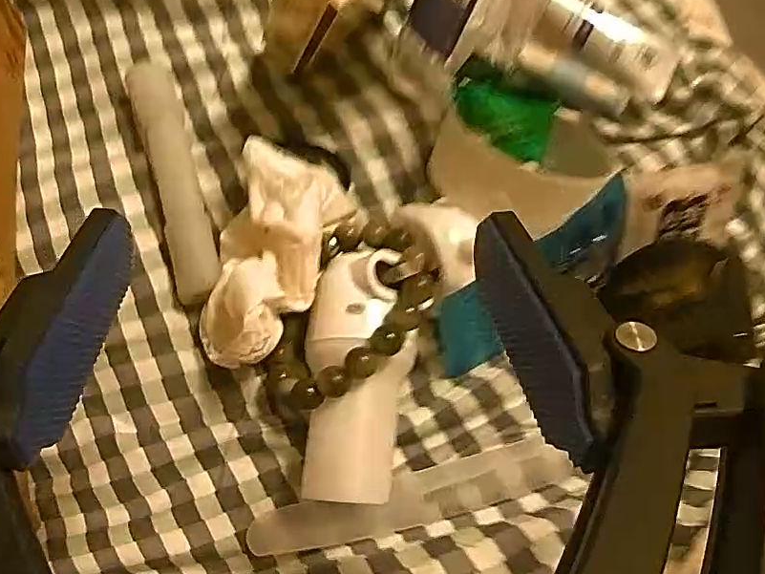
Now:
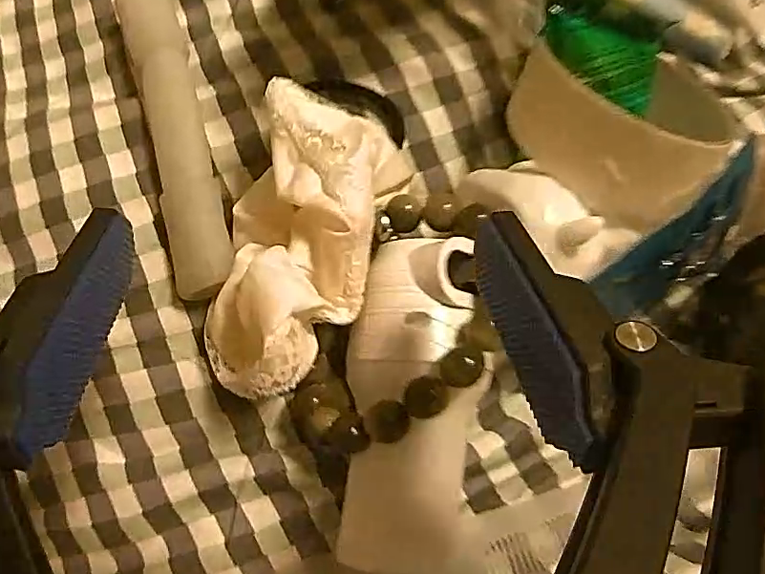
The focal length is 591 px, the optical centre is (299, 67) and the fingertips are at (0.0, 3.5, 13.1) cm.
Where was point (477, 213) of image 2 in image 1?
[400, 235]
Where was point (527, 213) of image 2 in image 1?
[436, 234]
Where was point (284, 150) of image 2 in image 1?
[256, 189]
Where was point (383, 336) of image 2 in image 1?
[330, 322]
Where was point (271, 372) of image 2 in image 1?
[249, 343]
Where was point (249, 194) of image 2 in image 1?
[231, 224]
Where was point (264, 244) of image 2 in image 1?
[242, 257]
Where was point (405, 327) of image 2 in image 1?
[346, 314]
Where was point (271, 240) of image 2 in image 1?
[248, 255]
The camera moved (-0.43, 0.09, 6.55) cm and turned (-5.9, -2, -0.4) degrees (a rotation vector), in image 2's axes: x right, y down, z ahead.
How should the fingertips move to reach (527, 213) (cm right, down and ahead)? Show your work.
Match in image 1: (436, 234)
Lens distortion: too large to triangulate
Depth ~ 15.5 cm
Right of the camera ~ 6.5 cm
Down from the camera ~ 4.1 cm
From the fingertips = (right, down, depth) - fingertips = (6.5, 4.1, 15.5) - (0.0, 3.5, 13.1) = (6.5, 0.6, 2.4) cm
Between the fingers? no
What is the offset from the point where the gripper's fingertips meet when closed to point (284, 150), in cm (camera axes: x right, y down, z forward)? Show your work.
Match in image 1: (256, 189)
Lens distortion: too large to triangulate
Depth ~ 16.2 cm
Right of the camera = (x - centre x) * depth / focal length = (284 - 299) * 16.2 / 591 = -0.4 cm
Down from the camera = (y - centre y) * depth / focal length = (150 - 67) * 16.2 / 591 = 2.3 cm
From the fingertips = (right, down, depth) - fingertips = (-0.4, 2.3, 16.2) - (0.0, 3.5, 13.1) = (-0.4, -1.2, 3.1) cm
Between the fingers? no
